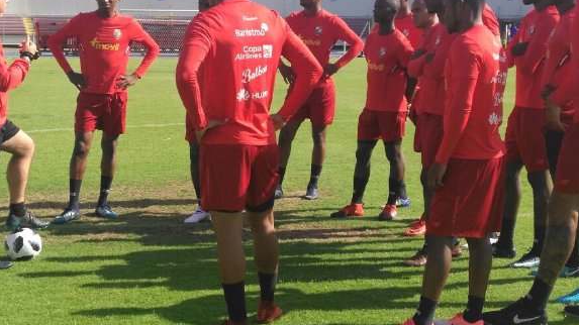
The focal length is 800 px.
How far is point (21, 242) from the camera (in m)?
6.855
